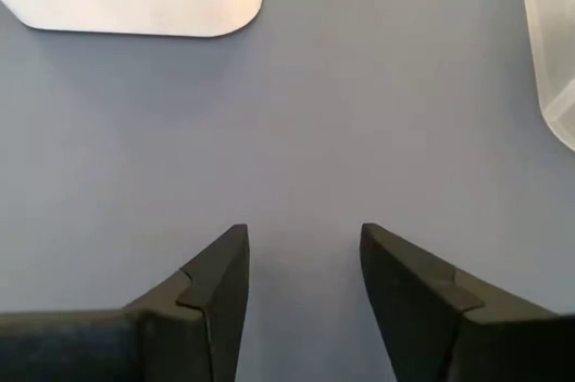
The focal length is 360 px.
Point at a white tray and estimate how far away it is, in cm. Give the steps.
Position in the image: (127, 13)
Edges: (14, 14), (257, 14)
Size in pixels = 257 − 14 = 243 px
Physical size ≈ 11.1 cm
Depth = focal length × physical size / size in pixels = 360 × 11.1 / 243 = 16.4 cm
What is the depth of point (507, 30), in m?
0.169
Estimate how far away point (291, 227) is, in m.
0.127
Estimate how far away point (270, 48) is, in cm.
17.0
